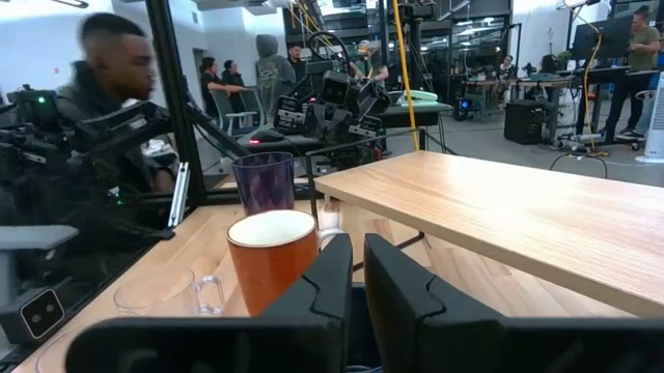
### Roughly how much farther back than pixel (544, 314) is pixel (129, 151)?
45.2 cm

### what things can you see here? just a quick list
cups, a glass mug, wooden surfaces, robot arms, people, chairs, cables

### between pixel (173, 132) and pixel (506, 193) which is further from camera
Pixel (173, 132)

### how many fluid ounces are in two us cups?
16 fluid ounces

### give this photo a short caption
robot gripper near cups in a busy workshop

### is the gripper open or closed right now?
it looks slightly open, with a narrow gap between the fingers.

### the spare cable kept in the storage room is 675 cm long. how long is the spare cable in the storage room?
675 cm

